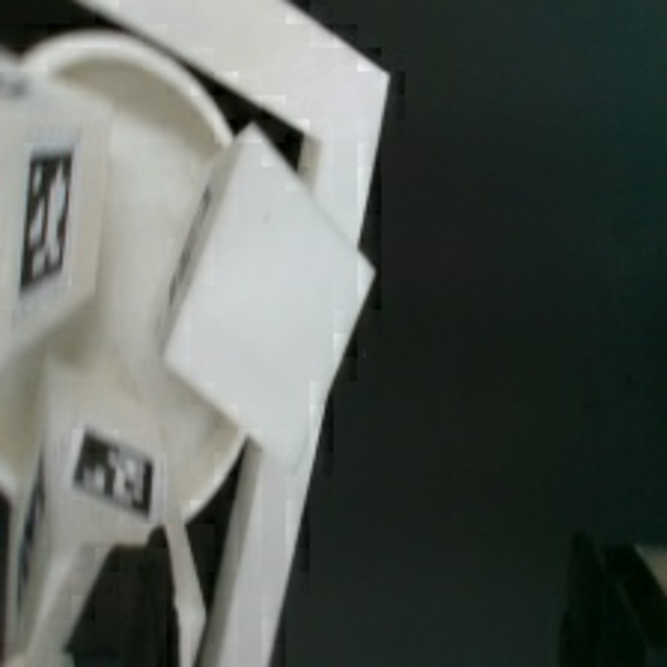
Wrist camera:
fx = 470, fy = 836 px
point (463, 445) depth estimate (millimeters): 242
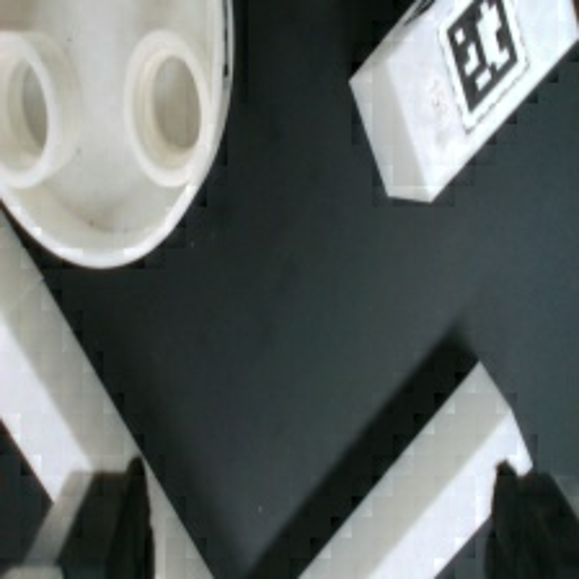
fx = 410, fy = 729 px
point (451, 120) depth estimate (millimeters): 153
